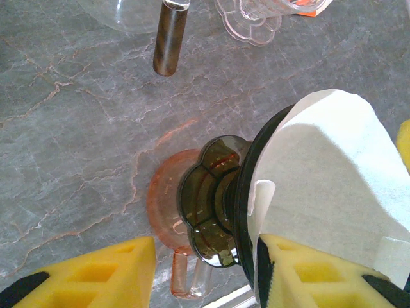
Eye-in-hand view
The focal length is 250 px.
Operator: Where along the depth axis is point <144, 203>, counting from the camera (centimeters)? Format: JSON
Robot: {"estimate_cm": 24.3}
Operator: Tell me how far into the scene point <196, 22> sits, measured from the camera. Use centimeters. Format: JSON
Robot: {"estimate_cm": 29.4}
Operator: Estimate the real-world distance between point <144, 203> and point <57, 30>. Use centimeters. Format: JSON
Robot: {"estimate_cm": 17.9}
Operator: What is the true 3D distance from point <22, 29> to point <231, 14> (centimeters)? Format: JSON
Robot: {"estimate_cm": 22.6}
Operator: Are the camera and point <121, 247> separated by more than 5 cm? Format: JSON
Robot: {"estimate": true}
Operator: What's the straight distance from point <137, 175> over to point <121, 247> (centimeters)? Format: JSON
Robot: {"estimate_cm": 16.7}
